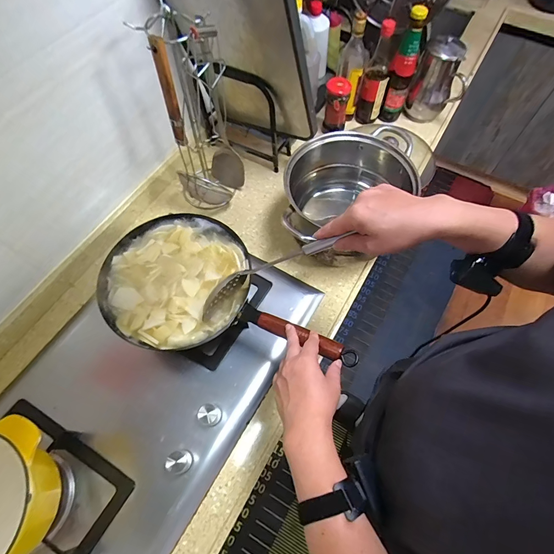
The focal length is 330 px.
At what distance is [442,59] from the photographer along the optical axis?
88.1 centimetres

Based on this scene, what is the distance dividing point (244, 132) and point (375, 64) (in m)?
0.403

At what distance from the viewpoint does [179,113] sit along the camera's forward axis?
632mm

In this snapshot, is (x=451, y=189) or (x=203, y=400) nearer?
(x=203, y=400)

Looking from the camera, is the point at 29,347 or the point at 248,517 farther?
the point at 248,517

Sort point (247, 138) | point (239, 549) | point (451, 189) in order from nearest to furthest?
1. point (247, 138)
2. point (239, 549)
3. point (451, 189)

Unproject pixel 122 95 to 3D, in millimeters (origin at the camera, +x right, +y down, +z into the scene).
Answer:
(-317, -371, 712)

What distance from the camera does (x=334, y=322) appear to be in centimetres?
71.3

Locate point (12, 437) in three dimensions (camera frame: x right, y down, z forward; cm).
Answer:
(-37.1, 22.7, 46.2)

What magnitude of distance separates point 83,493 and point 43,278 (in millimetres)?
435

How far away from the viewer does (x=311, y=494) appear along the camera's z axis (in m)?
0.328

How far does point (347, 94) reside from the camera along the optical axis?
916mm

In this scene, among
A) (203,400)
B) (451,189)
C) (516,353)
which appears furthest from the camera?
(451,189)

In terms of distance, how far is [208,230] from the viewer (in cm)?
68.6

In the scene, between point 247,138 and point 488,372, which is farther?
point 247,138

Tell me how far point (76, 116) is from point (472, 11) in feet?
5.435

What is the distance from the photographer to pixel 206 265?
0.644 meters

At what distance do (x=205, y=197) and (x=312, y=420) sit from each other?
670 mm

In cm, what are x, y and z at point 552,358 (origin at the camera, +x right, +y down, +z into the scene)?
(21.7, 6.4, 24.6)

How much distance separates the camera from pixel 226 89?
81.9 centimetres

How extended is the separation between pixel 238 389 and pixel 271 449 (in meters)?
0.128

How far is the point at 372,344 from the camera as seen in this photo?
153.3cm

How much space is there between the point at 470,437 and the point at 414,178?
585mm
